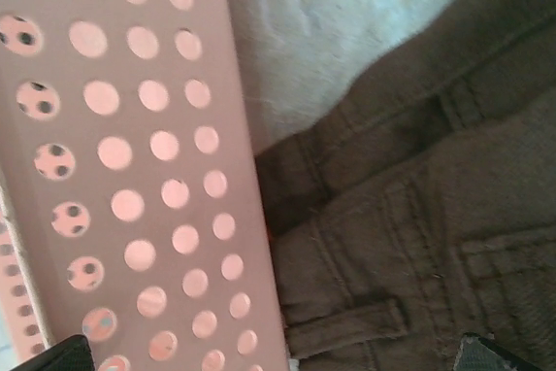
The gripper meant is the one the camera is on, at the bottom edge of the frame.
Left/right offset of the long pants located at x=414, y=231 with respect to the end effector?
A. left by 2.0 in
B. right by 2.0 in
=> B
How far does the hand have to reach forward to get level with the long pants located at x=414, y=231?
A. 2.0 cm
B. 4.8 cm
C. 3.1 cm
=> B
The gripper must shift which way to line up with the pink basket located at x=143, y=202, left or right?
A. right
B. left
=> B
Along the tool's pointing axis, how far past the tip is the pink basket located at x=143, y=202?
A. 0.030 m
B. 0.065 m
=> A
